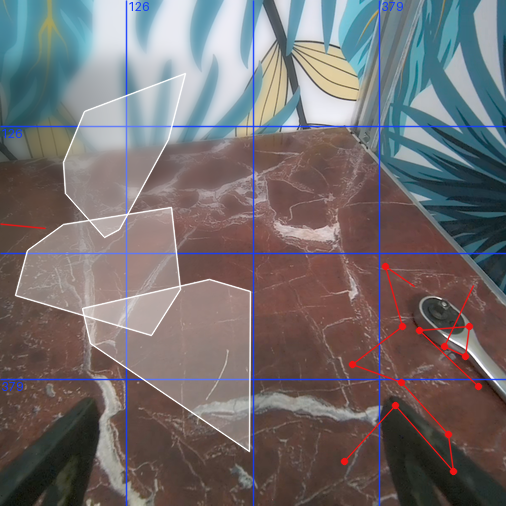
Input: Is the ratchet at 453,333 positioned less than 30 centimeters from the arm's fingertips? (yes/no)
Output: Yes
